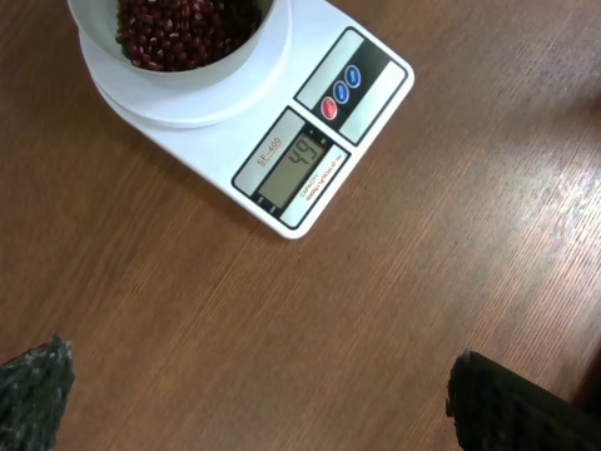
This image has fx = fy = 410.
Query: Give the depth of the spot at pixel (75, 55) relative to the camera. [metres]
Result: 0.298 m
Query: Tell me the distance between the camera and the spot at pixel (359, 183). [metres]
Result: 0.303 m
Query: At what distance from the camera does the spot at pixel (513, 368) appear in metres?
Result: 0.297 m
Query: Depth to the spot at pixel (269, 420), please. [metres]
Result: 0.279 m
Query: what is distance between the spot at pixel (269, 420) and the spot at pixel (377, 59)
[metres]
Result: 0.265 m
Query: If I'm looking through this camera, how far away is the spot at pixel (417, 269) in metres?
Result: 0.299 m
Query: How far does the camera sit from the spot at pixel (64, 217) in metres?
Result: 0.284 m
Query: From the viewpoint of this shot, is the spot at pixel (377, 59) under 0.2 m away? Answer yes or no.
Result: no
